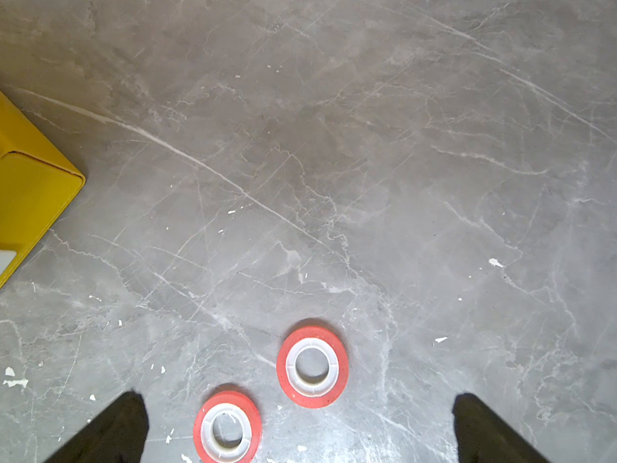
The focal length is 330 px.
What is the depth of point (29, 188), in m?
0.240
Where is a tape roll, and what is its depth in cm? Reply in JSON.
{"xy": [312, 394], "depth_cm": 24.3}
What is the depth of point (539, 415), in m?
0.229
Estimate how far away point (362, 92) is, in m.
0.274
